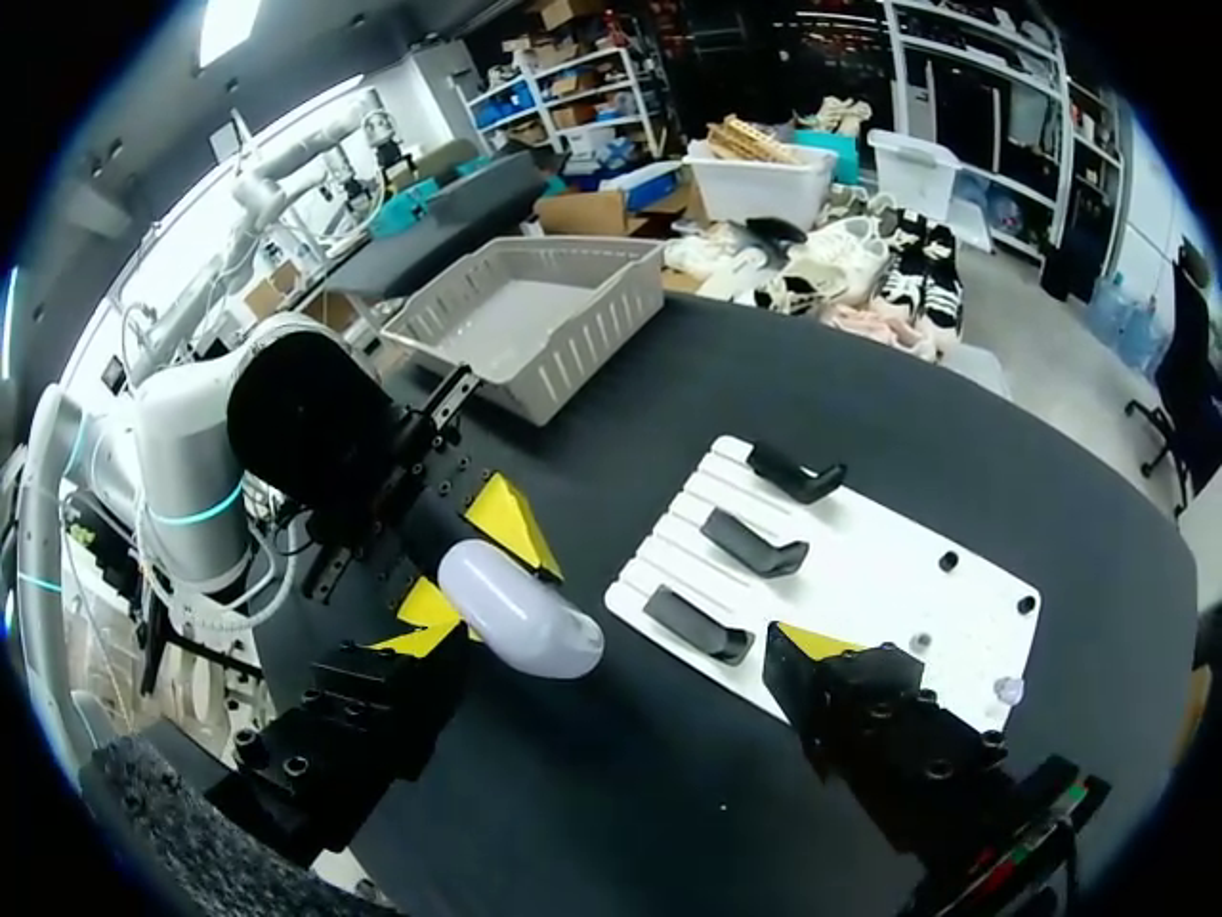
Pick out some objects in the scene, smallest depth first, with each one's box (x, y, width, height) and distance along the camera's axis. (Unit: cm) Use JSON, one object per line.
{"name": "black handle", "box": [643, 586, 111, 81], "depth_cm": 19.7}
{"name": "white board", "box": [605, 436, 436, 296], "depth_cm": 22.1}
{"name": "black handle", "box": [701, 508, 109, 71], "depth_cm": 24.4}
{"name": "black handle", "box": [747, 443, 99, 61], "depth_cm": 26.2}
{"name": "gray plastic basket", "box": [382, 237, 282, 189], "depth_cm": 50.8}
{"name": "black and white sneaker", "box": [871, 245, 57, 78], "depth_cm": 60.8}
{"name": "white plastic bin", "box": [684, 141, 152, 90], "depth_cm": 90.8}
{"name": "cardboard box", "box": [535, 191, 110, 46], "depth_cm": 127.7}

